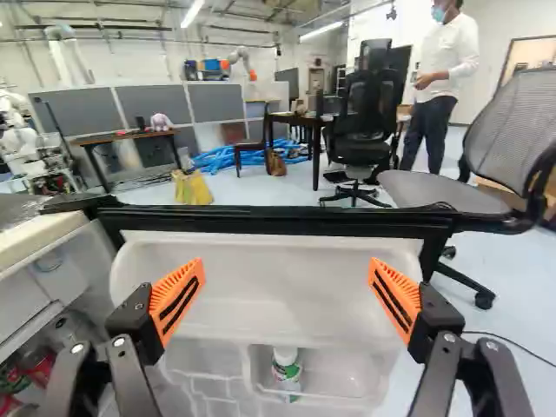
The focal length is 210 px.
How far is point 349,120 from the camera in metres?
1.57

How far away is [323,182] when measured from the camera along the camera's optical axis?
8.611 feet

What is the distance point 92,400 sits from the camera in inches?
3.61

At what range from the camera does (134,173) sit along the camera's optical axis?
9.535 ft

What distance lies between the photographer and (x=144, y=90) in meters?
2.62

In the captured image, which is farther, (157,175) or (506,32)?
(506,32)

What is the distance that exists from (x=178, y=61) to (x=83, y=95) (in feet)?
14.64

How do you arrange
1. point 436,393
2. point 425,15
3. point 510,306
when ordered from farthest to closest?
point 425,15 → point 510,306 → point 436,393

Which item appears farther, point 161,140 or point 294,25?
point 294,25

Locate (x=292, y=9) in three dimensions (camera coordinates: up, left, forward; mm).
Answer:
(6160, -183, 6065)

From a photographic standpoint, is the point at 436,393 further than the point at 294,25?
No

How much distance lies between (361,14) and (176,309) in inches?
303.06

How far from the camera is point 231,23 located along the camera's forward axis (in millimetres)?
5848

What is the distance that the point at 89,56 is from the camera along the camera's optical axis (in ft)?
15.75

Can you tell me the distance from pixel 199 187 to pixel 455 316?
2189 mm

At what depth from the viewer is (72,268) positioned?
1.126 feet

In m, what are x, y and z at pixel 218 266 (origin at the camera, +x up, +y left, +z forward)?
(-0.070, 0.096, 0.295)

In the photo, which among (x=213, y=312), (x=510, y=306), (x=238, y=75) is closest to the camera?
(x=213, y=312)

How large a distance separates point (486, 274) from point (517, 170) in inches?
28.67

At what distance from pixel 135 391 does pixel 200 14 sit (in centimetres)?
801.4

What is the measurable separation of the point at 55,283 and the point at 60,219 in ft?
0.47

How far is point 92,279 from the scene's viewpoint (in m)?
0.36

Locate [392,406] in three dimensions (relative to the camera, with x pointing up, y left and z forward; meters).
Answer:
(-0.656, -0.367, 0.705)
